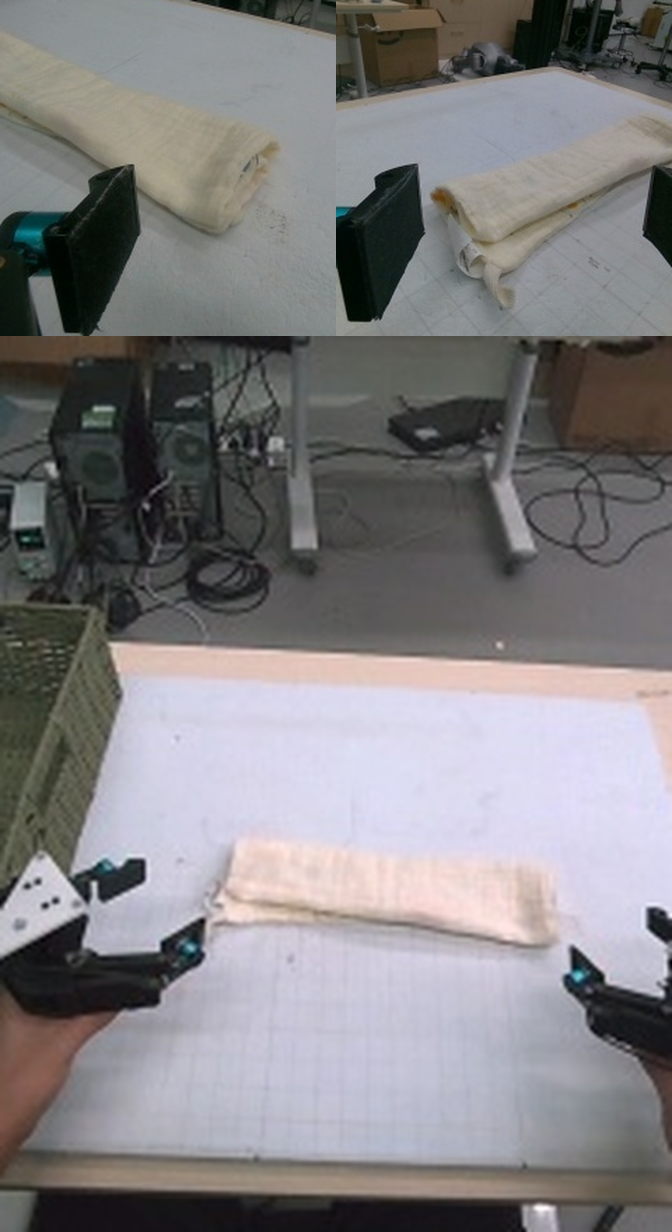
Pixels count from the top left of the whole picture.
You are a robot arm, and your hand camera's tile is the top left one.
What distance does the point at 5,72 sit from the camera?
0.282 metres

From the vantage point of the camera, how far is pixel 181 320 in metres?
0.148

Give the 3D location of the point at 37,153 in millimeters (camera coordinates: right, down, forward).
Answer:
(-86, -10, 237)

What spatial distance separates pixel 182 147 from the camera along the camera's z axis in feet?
0.688

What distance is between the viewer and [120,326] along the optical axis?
14.8 cm

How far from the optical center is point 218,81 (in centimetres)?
30.0

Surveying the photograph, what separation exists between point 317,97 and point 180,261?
20.1cm

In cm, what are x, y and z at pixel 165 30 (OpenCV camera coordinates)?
(-0.2, -16.3, 39.1)

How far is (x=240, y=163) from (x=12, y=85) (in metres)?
0.184

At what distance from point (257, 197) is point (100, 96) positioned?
0.451ft

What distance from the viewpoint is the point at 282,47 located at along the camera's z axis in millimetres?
353

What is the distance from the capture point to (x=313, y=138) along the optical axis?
0.236 metres

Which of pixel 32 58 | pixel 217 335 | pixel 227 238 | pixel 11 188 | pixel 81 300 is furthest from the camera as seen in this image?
pixel 32 58

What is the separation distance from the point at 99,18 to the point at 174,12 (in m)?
0.095

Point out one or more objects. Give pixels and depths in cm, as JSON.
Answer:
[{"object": "towel", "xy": [91, 120], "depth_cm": 21.8}]

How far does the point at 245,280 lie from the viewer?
0.520ft

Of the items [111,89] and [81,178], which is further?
[111,89]

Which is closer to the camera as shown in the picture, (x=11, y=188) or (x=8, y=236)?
(x=8, y=236)
